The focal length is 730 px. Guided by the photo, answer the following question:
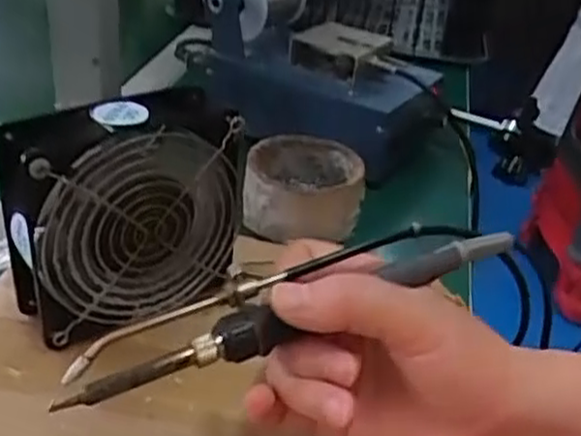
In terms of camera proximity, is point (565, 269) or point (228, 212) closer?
point (228, 212)

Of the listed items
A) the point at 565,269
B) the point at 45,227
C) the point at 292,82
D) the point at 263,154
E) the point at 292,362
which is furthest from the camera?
the point at 565,269

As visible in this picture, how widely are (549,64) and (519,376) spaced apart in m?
1.33

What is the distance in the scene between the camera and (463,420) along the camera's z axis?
12.35 inches

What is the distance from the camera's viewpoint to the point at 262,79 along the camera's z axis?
0.69 m

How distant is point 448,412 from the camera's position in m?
0.31

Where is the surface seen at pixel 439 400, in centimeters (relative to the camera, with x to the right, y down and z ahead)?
(6.3, 7.8, 31.1)

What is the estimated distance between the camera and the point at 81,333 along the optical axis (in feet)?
1.33

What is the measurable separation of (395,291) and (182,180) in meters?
0.15

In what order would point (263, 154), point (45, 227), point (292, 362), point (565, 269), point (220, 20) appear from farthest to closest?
point (565, 269) > point (220, 20) > point (263, 154) > point (45, 227) > point (292, 362)

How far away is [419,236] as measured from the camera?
1.107 ft

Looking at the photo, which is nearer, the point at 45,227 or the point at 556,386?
the point at 556,386

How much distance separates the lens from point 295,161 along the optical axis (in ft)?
1.91

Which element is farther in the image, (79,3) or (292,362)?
(79,3)

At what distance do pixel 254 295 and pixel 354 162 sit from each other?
0.26 m

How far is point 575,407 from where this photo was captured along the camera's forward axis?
12.48 inches

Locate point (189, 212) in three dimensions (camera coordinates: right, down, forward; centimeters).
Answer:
(-5.7, -0.3, 41.3)

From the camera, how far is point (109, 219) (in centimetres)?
38.3

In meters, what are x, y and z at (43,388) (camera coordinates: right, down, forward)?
(-0.127, 0.087, 0.380)

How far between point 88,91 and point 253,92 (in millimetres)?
159

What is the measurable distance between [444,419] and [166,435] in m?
0.14

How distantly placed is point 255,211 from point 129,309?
0.472 ft

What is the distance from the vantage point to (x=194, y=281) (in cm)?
43.4
